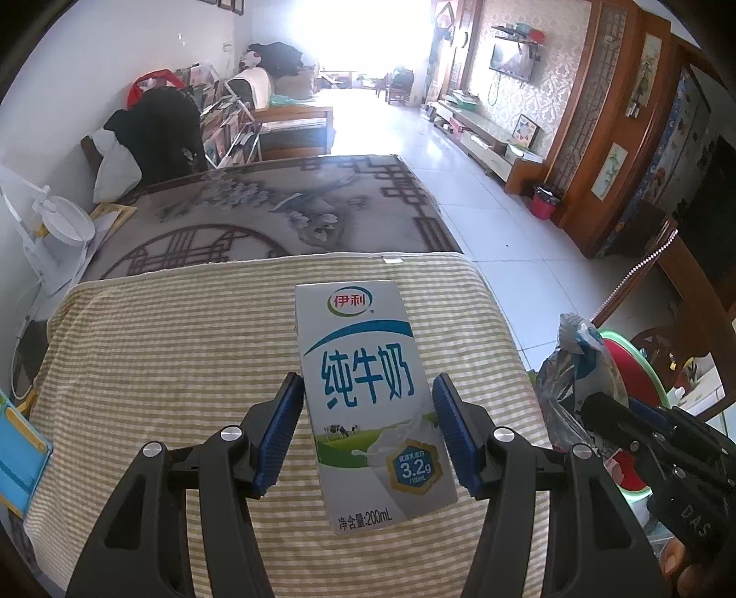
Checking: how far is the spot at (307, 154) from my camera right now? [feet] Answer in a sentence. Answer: Its depth is about 5.9 feet.
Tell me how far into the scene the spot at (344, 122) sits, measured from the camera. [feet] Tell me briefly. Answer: Roughly 9.6 feet from the viewpoint.
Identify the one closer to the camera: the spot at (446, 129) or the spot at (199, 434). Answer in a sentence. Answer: The spot at (199, 434) sits closer.
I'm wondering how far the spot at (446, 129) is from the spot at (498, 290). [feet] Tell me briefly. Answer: Around 8.4 feet, point to point.
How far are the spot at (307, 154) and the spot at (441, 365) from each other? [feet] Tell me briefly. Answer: Approximately 6.5 feet.
